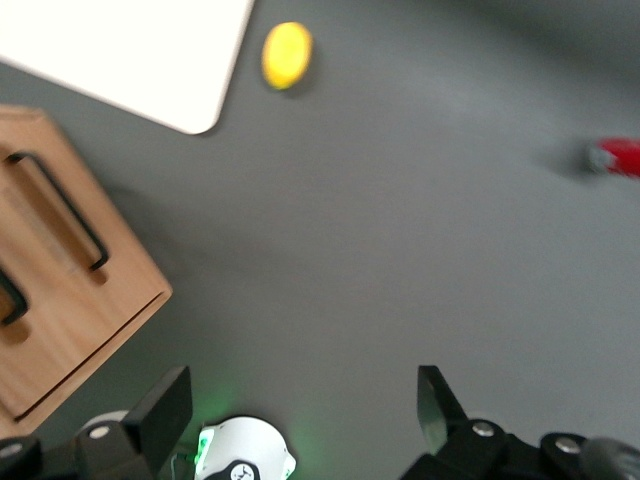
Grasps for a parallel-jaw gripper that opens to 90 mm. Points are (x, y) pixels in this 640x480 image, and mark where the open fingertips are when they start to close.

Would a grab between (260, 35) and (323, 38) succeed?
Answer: Yes

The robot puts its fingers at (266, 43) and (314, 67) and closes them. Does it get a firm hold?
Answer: Yes

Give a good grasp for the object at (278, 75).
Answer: [[263, 58], [316, 60]]

